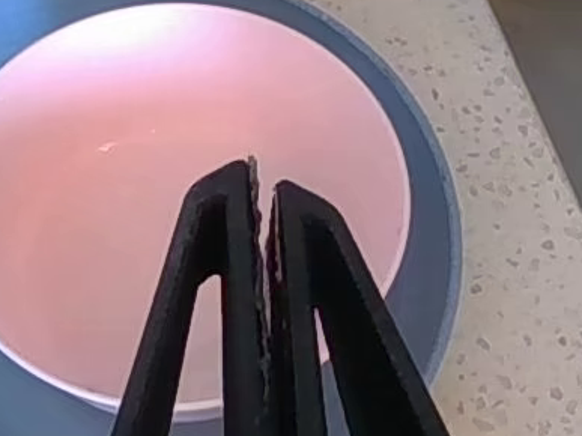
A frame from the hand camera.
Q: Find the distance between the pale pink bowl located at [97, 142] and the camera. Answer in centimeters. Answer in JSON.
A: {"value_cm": 28.4}
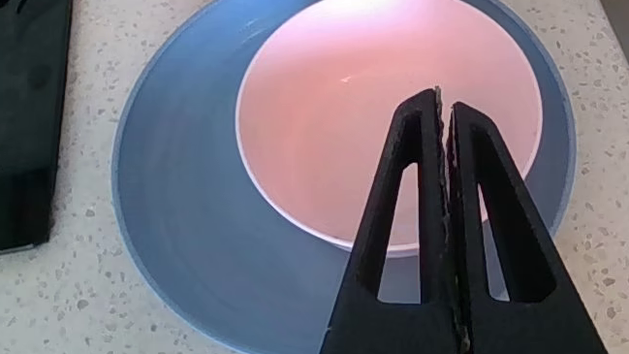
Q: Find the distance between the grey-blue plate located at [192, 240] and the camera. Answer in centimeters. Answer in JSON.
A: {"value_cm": 27.1}
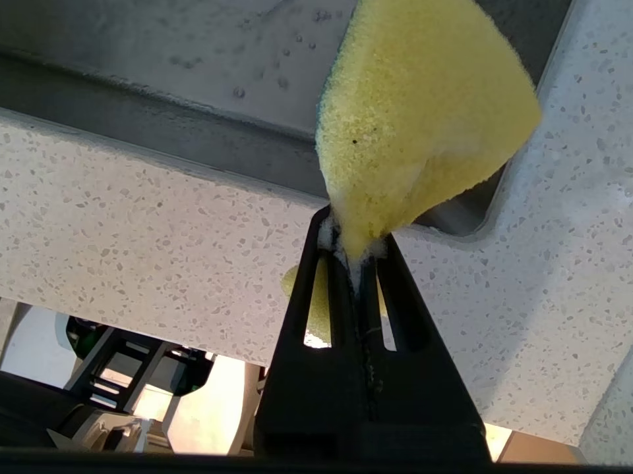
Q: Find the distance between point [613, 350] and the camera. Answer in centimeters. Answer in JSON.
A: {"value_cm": 24.3}
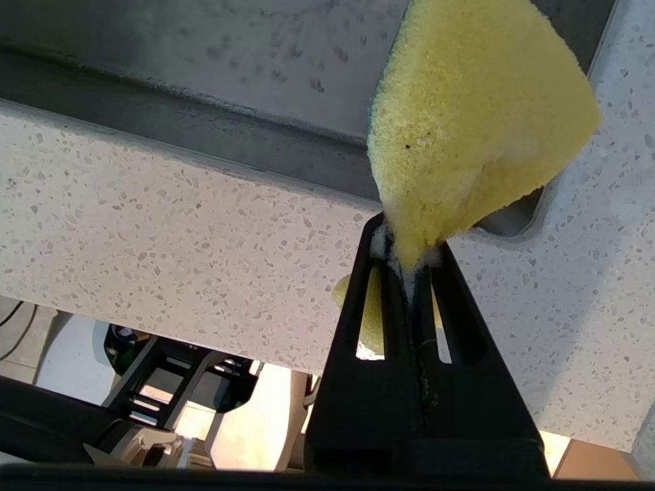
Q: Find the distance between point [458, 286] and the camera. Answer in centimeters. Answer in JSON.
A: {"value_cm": 10.3}
